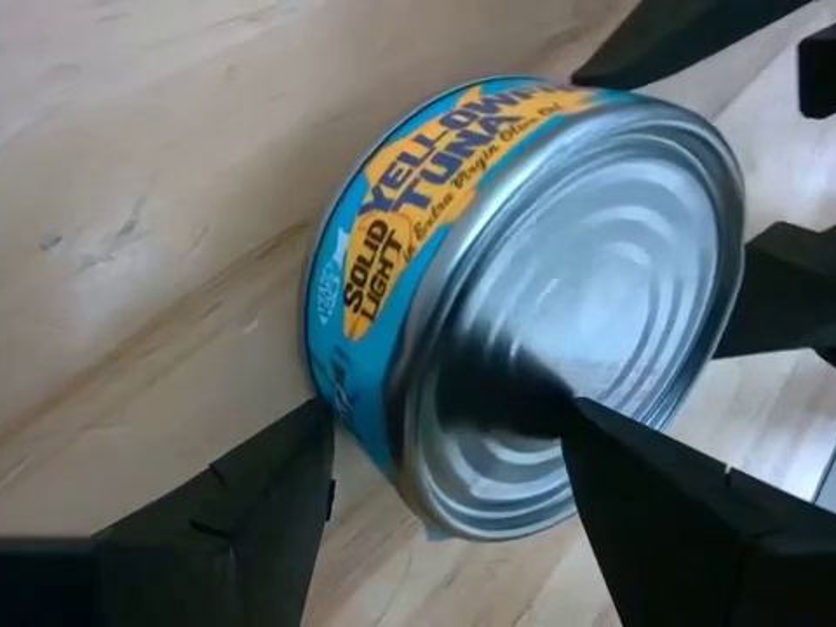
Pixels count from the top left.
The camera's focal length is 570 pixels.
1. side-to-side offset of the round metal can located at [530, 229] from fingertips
0.9 cm to the right.
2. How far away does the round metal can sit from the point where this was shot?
8.6 cm.
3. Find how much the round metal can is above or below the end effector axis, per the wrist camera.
3.9 cm up.
